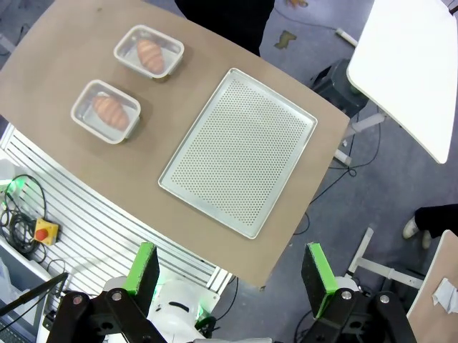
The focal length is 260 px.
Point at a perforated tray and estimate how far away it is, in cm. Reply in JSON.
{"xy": [232, 163], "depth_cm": 71.4}
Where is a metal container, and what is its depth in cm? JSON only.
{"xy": [84, 116], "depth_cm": 66.5}
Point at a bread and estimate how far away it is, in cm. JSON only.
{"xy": [148, 50], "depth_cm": 70.8}
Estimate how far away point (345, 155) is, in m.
1.669
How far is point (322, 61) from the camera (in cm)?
176.2
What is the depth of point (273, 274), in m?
1.619
